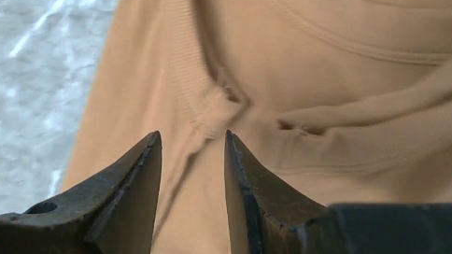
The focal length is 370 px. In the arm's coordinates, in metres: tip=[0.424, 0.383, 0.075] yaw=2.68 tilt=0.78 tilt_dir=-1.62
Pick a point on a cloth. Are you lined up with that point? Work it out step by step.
Cloth: at (310, 16)
Where the gripper would land if it went straight down: (225, 119)
Gap right in the image ≈ 0.038 m
Gap up in the image ≈ 0.051 m
Image right, in the arm's axes = (cos(yaw), sin(yaw)) = (cos(2.68), sin(2.68)) = (-0.895, 0.445)
Image up, in the arm's axes = (-sin(yaw), cos(yaw)) = (-0.445, -0.895)
Move = gap right × image right + gap up × image up = 0.038 × (-0.895, 0.445) + 0.051 × (-0.445, -0.895) = (-0.057, -0.029) m
Target = tip + move = (0.424, 0.383) + (-0.057, -0.029) = (0.367, 0.354) m
Length of the move = √((-0.057)² + (-0.029)²) = 0.064 m
Lined up (within 0.02 m)? 0.064 ≥ 0.02, so no
